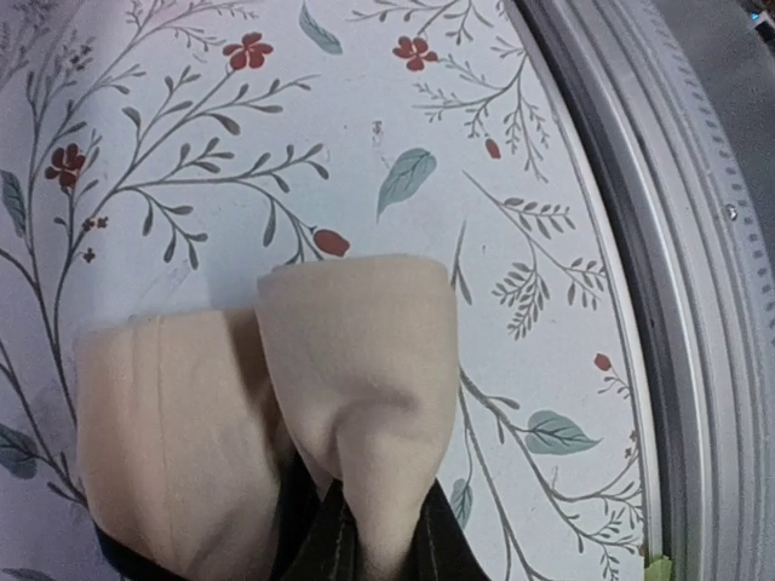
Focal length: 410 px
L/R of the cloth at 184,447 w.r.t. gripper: Left.
